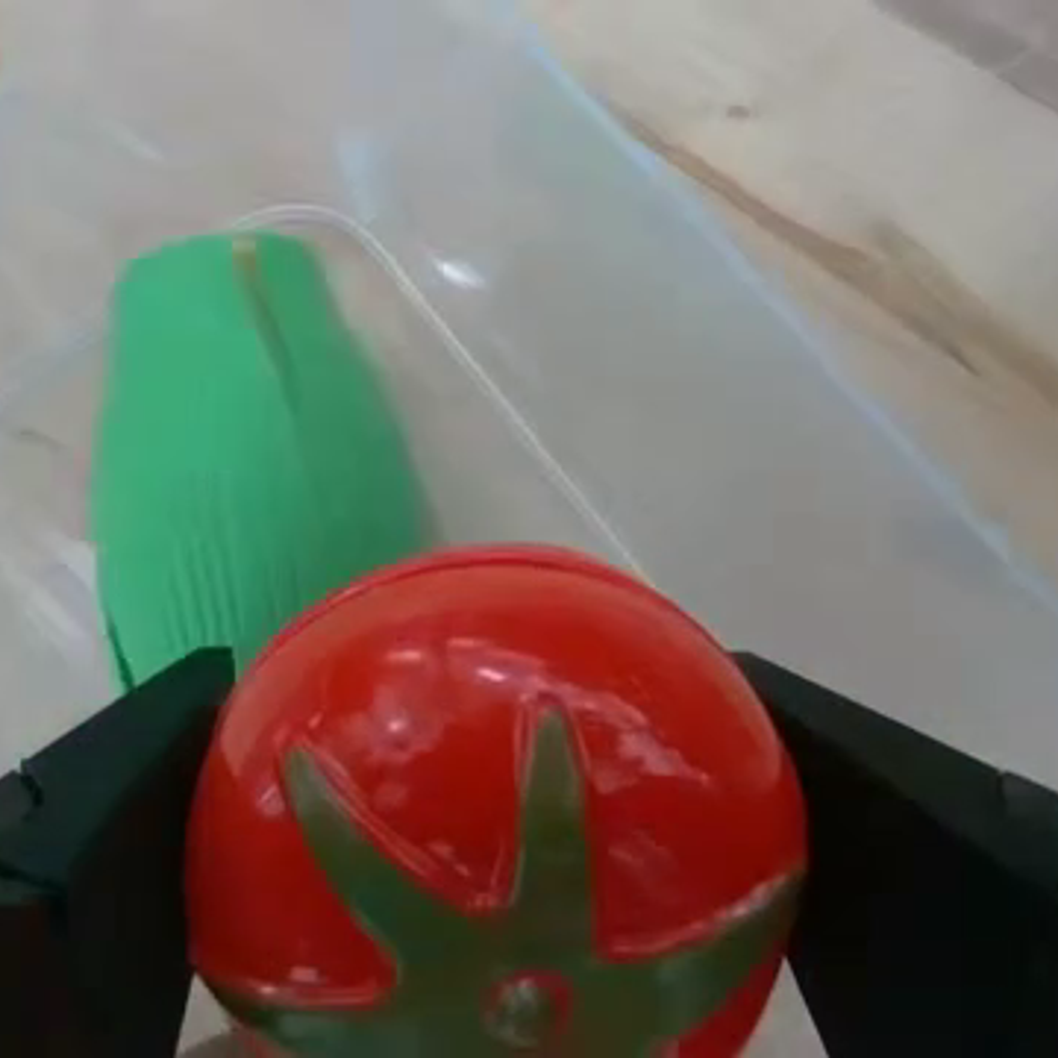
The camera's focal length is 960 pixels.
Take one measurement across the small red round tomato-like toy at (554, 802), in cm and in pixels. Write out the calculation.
Physical size ≈ 4.7 cm
Opposite edges: (198, 802), (800, 802)
Size in pixels = 800 - 198 = 602 px
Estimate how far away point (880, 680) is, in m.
0.15
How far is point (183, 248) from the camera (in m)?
0.17
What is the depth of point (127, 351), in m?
0.16
